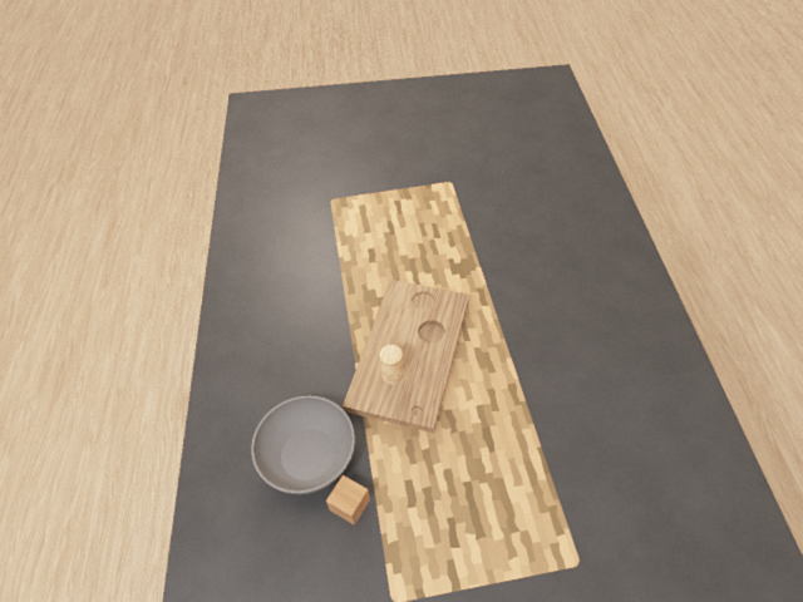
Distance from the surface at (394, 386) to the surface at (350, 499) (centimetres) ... 16.0cm
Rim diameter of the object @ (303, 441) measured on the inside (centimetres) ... 11.6cm
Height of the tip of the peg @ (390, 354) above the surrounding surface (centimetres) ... 5.1cm
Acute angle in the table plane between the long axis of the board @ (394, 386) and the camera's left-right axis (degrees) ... 74 degrees
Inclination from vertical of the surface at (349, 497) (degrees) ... 90 degrees
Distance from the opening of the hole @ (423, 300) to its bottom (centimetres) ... 0.5cm
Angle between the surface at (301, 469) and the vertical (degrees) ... 90 degrees
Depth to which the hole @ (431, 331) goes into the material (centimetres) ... 1.0cm
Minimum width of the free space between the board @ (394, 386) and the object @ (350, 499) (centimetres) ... 9.1cm
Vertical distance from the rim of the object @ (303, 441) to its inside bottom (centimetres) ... 3.6cm
